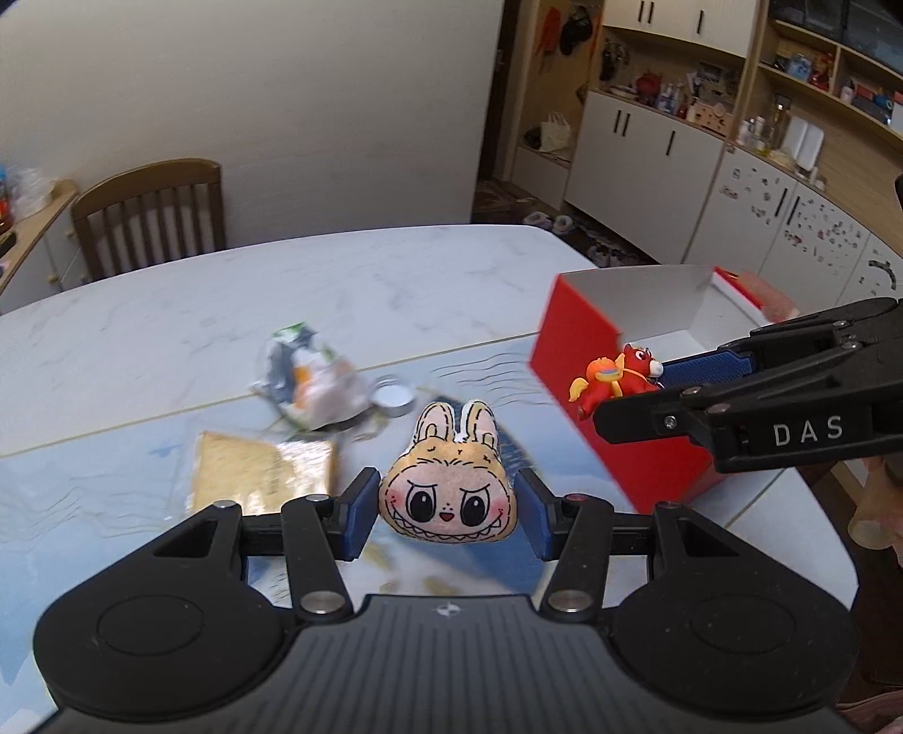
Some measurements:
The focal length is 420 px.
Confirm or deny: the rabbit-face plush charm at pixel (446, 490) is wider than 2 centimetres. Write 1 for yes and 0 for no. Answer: 1
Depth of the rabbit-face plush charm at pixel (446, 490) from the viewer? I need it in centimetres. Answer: 14.0 centimetres
